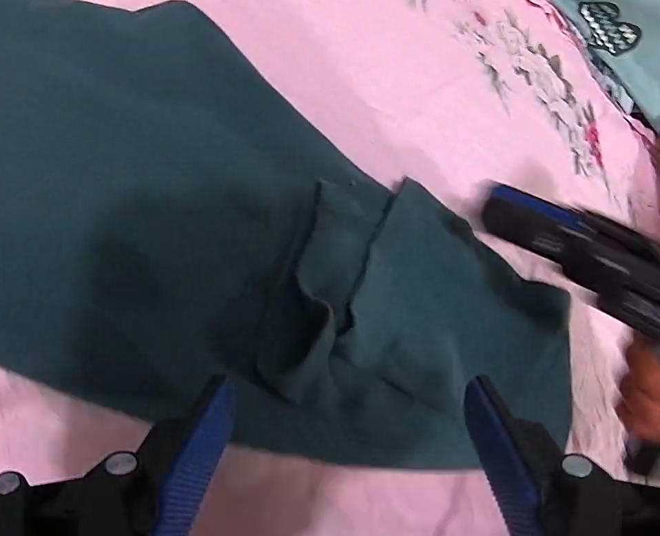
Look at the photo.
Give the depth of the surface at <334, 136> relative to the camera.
218 mm from the camera.
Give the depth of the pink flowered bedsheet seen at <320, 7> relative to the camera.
244 mm from the camera.
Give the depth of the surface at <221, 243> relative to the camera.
159 mm from the camera.
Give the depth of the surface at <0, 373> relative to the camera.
104 mm from the camera.
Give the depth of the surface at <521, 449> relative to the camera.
77 mm from the camera.
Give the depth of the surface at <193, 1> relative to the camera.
191 mm from the camera.
